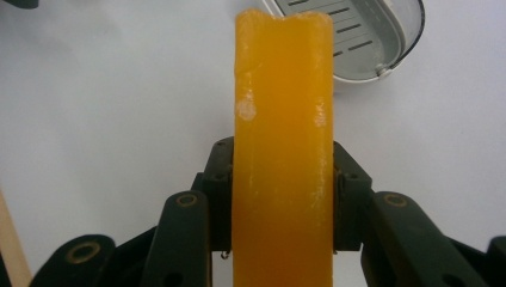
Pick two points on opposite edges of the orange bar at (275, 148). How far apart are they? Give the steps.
Real span: about 3.0 cm
Edges: (234, 148), (332, 148)
Span in the image = 332 - 234 = 98 px
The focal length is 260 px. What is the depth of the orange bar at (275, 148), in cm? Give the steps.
Depth = focal length * real span / span in the image = 260 * 3.0 / 98 = 8.0 cm
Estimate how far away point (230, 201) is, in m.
0.080
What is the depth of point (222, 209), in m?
0.080
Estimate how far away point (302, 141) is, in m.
0.077
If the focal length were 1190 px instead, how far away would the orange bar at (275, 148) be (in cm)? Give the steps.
Depth = focal length * real span / span in the image = 1190 * 3.0 / 98 = 36.4 cm
